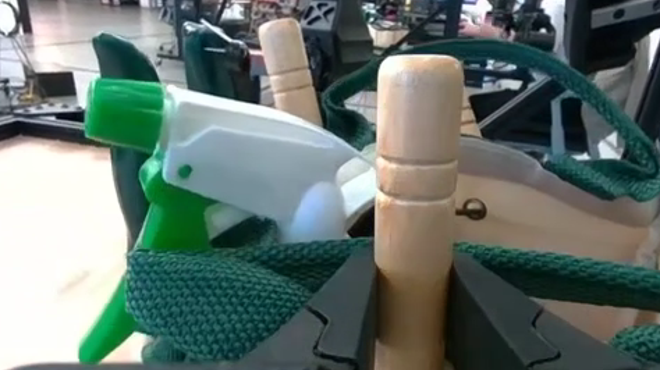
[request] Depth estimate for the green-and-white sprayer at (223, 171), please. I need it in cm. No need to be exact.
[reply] It's about 13 cm away.
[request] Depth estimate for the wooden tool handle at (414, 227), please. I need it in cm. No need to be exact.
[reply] It's about 9 cm away.
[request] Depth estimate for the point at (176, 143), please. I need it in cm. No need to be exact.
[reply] It's about 12 cm away.
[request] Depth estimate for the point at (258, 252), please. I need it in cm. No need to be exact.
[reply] It's about 12 cm away.
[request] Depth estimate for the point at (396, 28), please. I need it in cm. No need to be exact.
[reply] It's about 221 cm away.
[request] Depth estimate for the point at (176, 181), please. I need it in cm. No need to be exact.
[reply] It's about 12 cm away.
